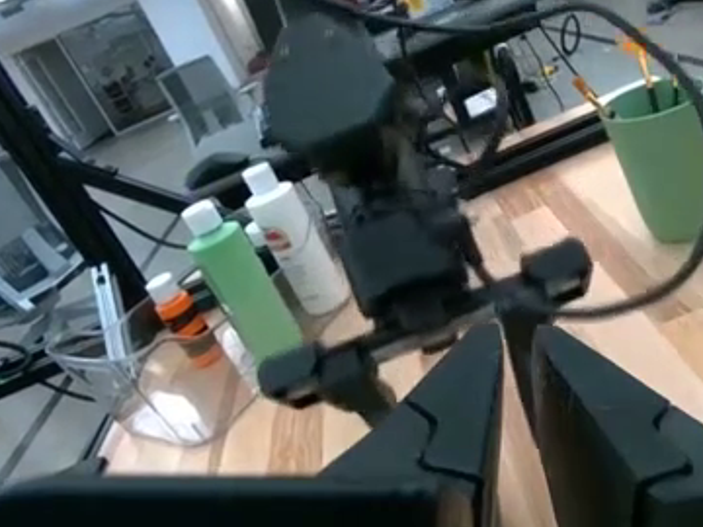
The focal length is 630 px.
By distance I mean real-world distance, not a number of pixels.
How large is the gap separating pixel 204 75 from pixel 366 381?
4637 millimetres

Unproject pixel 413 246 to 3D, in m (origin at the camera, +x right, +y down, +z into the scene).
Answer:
(0.030, -0.008, 0.298)

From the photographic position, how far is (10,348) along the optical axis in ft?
3.096

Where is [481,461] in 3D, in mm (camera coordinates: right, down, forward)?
(13, 20, 63)

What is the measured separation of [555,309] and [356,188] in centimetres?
12.1

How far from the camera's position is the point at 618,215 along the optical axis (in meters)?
0.591

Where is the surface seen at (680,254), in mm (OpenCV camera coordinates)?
(273, -7, 494)

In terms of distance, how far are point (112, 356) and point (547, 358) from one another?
2.402 ft

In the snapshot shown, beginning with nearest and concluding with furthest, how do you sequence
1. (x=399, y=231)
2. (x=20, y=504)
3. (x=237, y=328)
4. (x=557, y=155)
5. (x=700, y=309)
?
(x=20, y=504) < (x=399, y=231) < (x=700, y=309) < (x=237, y=328) < (x=557, y=155)

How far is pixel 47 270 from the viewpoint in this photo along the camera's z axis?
336.6 cm

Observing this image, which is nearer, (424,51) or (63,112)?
(424,51)

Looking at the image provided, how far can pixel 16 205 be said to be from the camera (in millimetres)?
3301

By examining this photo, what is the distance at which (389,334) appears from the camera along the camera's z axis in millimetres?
330

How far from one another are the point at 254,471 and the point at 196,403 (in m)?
0.154

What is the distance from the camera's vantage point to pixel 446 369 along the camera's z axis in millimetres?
86

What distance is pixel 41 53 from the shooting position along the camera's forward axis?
4900mm

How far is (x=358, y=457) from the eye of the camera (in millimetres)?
65

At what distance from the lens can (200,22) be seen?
16.361 feet

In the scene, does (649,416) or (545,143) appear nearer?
(649,416)

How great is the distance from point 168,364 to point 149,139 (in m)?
4.471

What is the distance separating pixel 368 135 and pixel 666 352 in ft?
0.866

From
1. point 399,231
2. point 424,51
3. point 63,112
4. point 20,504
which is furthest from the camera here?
point 63,112

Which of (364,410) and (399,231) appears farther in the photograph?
(364,410)
